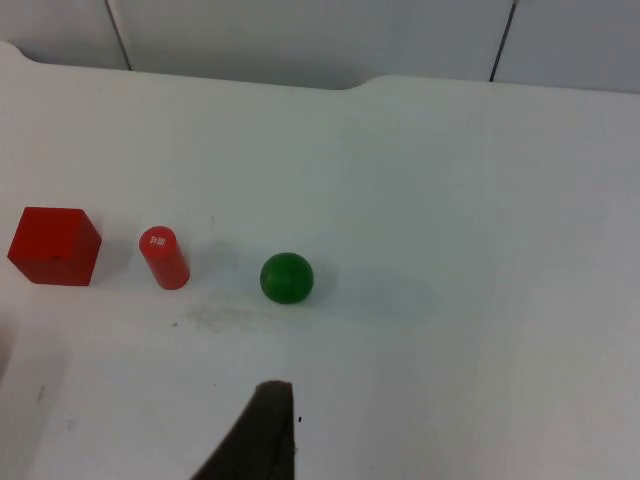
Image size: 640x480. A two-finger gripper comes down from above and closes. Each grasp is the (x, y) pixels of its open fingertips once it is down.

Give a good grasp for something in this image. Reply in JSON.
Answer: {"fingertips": [[136, 273], [195, 249]]}

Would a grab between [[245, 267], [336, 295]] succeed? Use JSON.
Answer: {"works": true}

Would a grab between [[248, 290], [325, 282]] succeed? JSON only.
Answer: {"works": true}

